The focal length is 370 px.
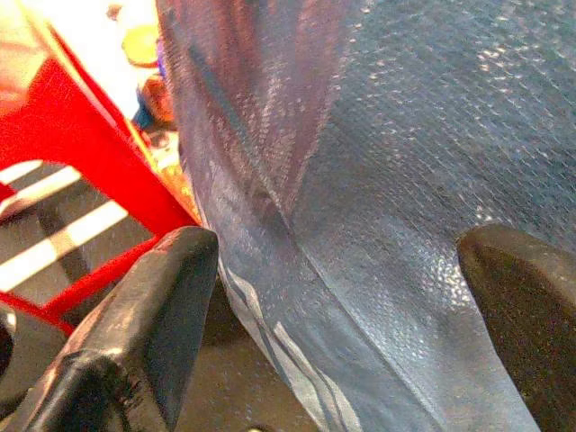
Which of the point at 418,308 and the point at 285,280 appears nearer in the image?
the point at 418,308

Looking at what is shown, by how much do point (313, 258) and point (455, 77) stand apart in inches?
5.17

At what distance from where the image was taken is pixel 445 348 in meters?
0.149

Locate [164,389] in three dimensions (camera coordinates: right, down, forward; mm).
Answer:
(-23, 32, 64)

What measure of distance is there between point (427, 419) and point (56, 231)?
0.944m

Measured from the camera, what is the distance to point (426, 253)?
0.130 metres

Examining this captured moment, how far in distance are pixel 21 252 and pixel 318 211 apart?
0.947 meters

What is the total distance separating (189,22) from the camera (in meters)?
0.225

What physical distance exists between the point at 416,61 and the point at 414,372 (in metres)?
0.145

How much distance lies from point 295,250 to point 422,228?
105 millimetres

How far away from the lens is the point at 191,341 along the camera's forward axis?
77mm

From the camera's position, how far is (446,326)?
141mm

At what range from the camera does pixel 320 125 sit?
0.457 ft

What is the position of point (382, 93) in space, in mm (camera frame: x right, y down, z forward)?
(27, -36, 109)

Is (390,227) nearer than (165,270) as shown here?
No

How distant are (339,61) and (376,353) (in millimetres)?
150

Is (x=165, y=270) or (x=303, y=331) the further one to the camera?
(x=303, y=331)

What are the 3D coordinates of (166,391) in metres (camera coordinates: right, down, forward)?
(-0.023, 0.033, 0.066)

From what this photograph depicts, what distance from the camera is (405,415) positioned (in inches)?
8.04

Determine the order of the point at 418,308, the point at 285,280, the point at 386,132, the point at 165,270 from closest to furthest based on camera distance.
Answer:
the point at 165,270
the point at 386,132
the point at 418,308
the point at 285,280

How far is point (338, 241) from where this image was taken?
176 millimetres

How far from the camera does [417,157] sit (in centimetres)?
11.1

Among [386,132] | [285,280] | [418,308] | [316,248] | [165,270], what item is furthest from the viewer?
[285,280]
